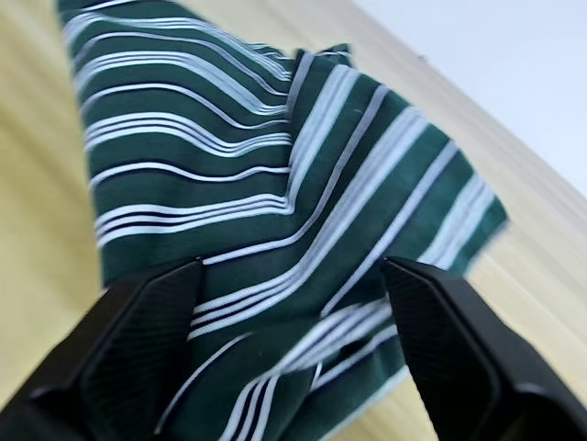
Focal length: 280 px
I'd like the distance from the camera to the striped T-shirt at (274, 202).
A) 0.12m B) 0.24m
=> A
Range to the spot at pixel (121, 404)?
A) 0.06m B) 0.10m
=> A
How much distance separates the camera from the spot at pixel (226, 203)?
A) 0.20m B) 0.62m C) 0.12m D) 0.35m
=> C
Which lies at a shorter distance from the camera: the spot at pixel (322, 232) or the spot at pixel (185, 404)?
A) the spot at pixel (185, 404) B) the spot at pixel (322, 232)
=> A
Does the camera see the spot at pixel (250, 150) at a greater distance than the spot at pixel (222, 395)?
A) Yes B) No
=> A
